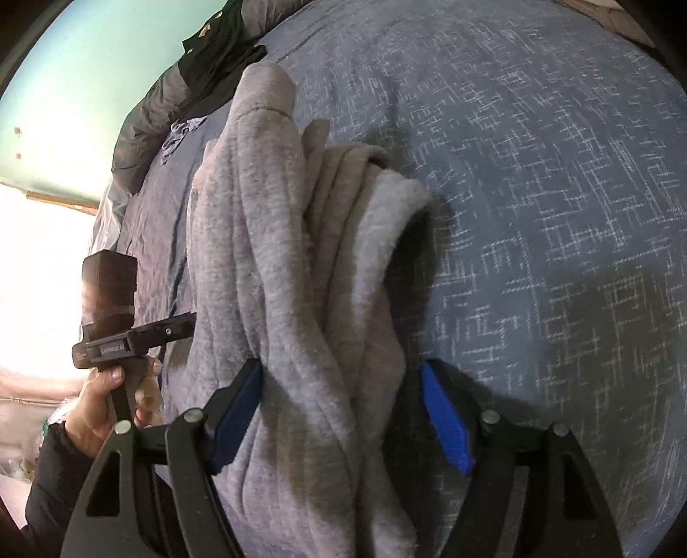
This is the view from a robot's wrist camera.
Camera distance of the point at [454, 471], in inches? 3.6in
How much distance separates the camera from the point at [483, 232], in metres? 0.107m
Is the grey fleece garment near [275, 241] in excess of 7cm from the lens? yep
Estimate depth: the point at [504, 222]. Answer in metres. 0.101m
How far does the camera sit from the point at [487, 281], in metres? 0.102m
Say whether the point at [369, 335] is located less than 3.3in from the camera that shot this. nope
